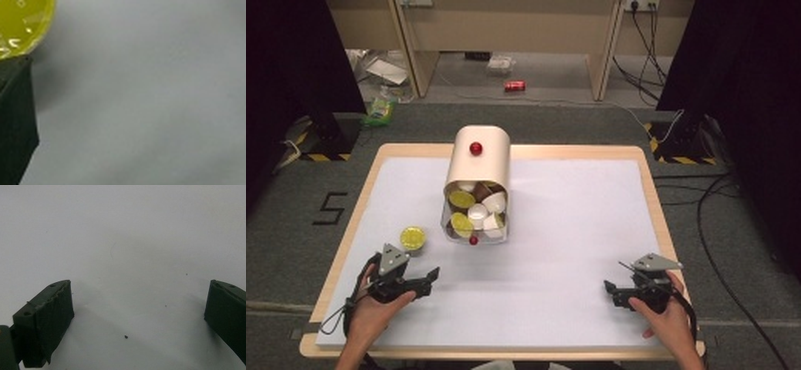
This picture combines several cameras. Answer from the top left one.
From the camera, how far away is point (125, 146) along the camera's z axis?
0.452ft

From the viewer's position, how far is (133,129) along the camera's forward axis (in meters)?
0.141

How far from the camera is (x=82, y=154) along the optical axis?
13.7cm

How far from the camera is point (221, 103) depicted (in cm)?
14.4

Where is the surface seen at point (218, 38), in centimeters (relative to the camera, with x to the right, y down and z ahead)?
(3.8, -2.2, 15.8)

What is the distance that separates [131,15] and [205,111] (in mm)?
52

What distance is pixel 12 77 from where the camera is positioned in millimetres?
87

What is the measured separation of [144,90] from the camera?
0.148 m

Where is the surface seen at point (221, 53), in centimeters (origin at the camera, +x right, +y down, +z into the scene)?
(3.8, -1.5, 15.5)

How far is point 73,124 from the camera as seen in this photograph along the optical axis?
14.3 cm

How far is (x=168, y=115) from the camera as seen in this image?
14.3cm

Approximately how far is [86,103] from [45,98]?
1.5cm

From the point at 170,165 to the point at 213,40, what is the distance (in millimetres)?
54

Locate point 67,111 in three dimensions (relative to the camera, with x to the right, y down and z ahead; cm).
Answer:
(-1.9, 0.6, 14.6)

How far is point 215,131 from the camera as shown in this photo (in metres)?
0.139

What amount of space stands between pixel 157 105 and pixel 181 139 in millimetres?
15

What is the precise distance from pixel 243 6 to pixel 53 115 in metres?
0.089
